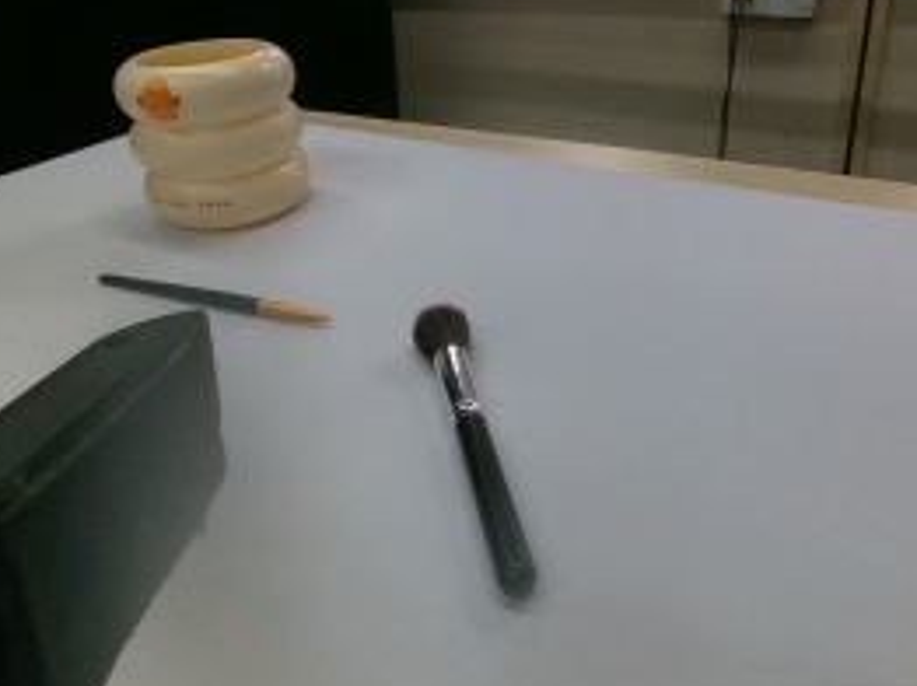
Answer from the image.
Question: Can you estimate how wide the cream ribbed cup actually is? Use inches. A rough figure will do. Say it as you would aloud.
Answer: four inches

Question: Need to know the nearer one: the cream ribbed cup or the black-handled makeup brush.
Answer: the black-handled makeup brush

